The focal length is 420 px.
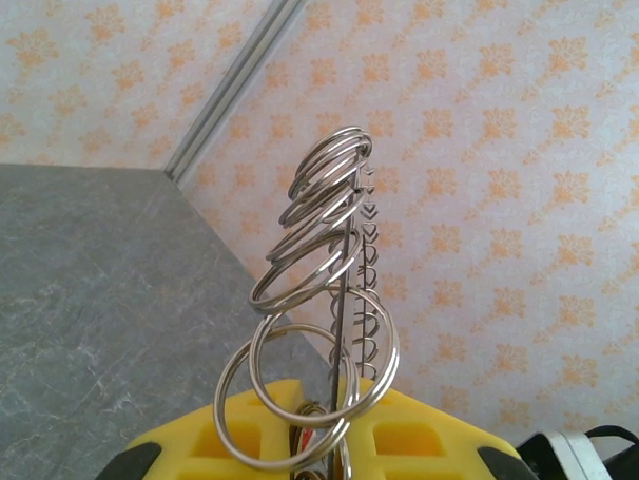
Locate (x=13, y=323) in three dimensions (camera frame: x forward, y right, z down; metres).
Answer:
(0.406, -0.308, 0.084)

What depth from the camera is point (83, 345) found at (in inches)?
17.32

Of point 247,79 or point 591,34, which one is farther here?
point 247,79

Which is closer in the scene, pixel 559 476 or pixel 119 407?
pixel 559 476

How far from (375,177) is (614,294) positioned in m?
0.401

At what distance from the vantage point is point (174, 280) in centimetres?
61.4

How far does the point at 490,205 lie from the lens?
660 mm

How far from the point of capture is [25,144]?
22.88 inches

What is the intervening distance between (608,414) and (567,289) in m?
0.201

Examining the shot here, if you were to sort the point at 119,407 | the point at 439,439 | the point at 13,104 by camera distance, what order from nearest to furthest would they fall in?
the point at 439,439 → the point at 119,407 → the point at 13,104

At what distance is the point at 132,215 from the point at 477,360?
0.615 metres

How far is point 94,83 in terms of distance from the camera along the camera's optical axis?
59.3 cm

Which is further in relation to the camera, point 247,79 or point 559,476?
point 247,79

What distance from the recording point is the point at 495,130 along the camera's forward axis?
2.112 ft

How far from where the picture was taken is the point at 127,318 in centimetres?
50.6

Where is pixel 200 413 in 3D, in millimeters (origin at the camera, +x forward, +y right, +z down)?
(75, -22, 32)

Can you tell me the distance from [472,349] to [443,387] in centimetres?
8.8

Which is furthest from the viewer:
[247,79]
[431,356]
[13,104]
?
[247,79]

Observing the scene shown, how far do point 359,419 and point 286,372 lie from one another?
0.586m

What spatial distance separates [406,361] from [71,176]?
0.632 metres

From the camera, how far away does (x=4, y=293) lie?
16.63 inches

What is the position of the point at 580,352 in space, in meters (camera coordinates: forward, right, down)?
(0.637, 0.401, 0.174)

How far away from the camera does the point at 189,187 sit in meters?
0.888
